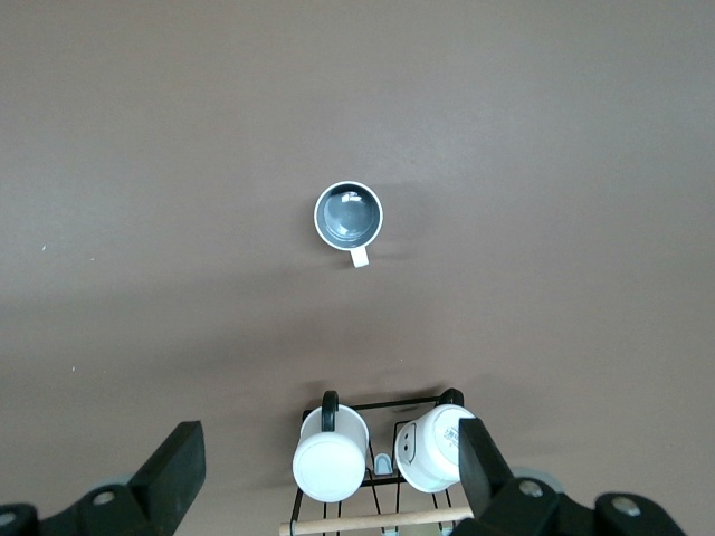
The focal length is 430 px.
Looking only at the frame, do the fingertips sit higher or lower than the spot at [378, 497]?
The fingertips are higher in the frame.
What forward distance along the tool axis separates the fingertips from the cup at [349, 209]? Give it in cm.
Close to 41.8 centimetres.
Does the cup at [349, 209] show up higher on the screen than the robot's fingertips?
Yes.
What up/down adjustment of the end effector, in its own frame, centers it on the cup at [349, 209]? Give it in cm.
The gripper should go 9.1 centimetres up.
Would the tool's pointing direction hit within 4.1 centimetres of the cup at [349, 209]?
no
